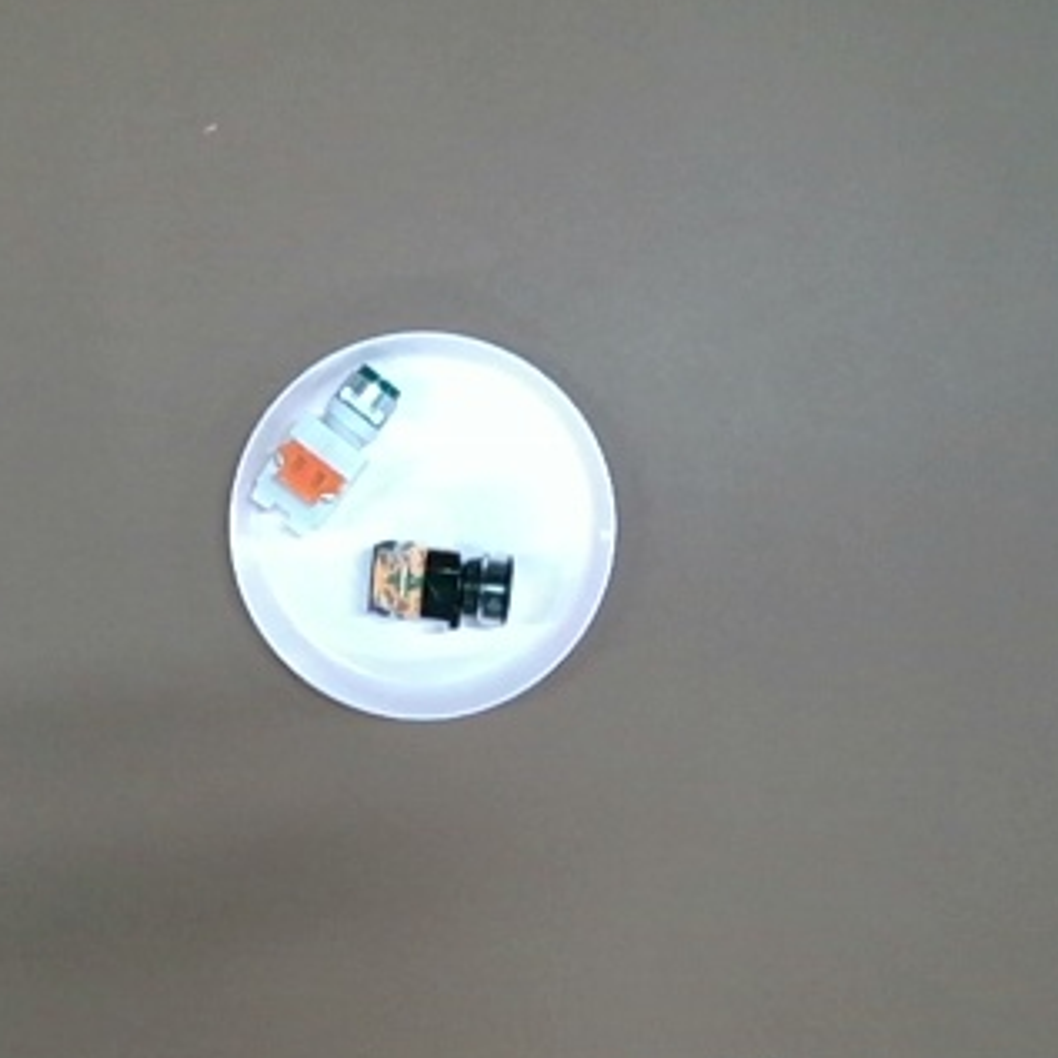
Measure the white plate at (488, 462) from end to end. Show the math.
Physical size ≈ 18.5 cm
Opposite edges: (423, 332), (423, 719)
Size in the image = 719 - 332 = 387 px
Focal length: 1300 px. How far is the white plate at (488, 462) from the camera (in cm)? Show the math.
Depth = focal length · physical size / size in the image = 1300 · 18.5 / 387 = 62.1 cm
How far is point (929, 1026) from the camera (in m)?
0.652
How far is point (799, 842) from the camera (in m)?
0.644
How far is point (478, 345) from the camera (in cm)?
61.0
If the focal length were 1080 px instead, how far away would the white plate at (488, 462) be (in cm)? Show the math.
Depth = focal length · physical size / size in the image = 1080 · 18.5 / 387 = 51.6 cm
